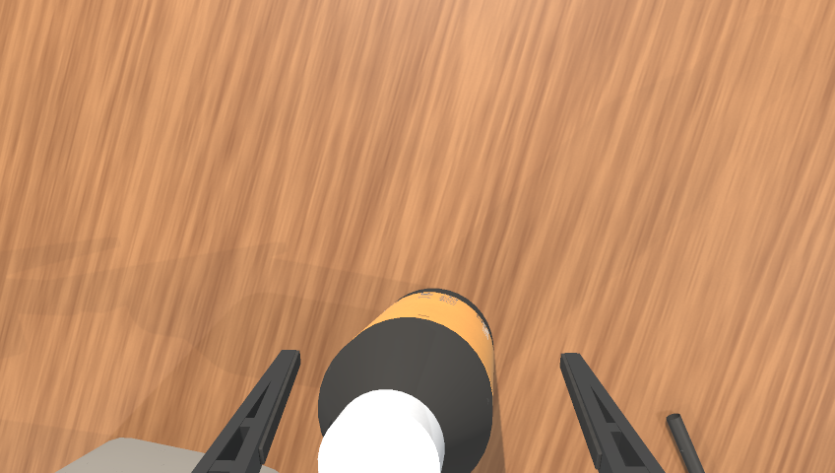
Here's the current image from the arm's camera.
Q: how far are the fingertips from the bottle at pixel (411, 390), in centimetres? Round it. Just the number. 2
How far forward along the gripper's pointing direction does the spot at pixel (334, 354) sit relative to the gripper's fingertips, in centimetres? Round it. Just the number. 11
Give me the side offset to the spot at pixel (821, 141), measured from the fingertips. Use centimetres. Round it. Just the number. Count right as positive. +16
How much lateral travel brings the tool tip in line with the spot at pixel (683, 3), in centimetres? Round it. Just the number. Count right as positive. +11
